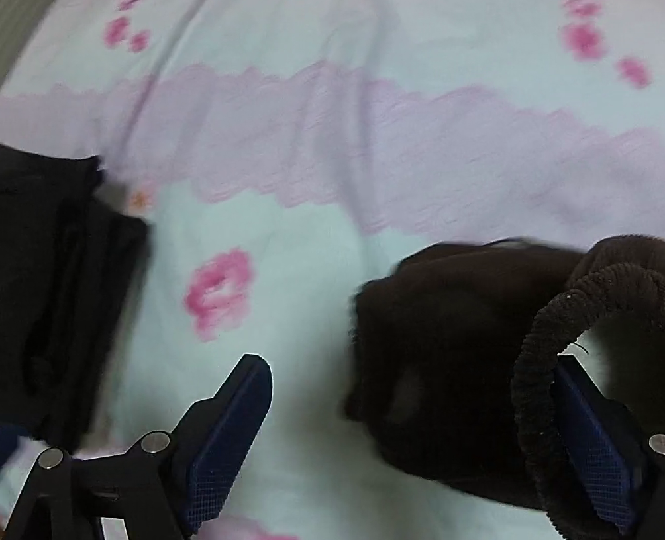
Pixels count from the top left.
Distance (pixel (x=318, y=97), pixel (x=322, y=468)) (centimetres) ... 30.4
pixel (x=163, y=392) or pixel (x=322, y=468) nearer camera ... pixel (x=322, y=468)
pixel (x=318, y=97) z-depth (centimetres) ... 33.0
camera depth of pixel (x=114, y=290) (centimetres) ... 34.4
